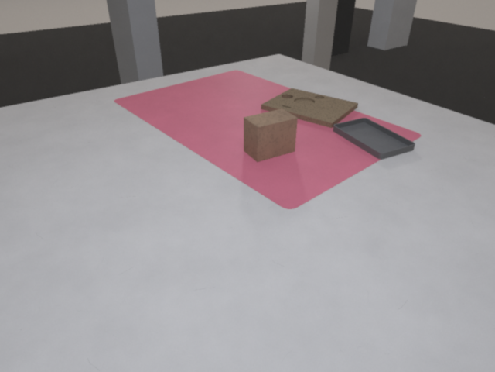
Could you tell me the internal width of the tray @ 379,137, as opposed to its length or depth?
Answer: 2.6 inches
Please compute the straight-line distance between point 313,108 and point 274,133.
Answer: 7.3 inches
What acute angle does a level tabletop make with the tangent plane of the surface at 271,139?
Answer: 90 deg
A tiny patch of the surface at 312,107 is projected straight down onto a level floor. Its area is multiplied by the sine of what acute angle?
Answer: 85 deg
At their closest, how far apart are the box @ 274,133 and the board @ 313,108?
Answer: 3.6 inches
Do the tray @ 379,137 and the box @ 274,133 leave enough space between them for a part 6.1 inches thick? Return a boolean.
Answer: false
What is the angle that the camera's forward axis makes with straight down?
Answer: 57 deg
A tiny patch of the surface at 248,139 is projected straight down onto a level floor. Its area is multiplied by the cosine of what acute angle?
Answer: 90 deg
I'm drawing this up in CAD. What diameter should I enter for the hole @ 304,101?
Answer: 1.5 inches
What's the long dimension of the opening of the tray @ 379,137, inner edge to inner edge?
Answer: 4.2 inches
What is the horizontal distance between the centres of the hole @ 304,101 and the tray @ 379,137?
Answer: 6.4 inches
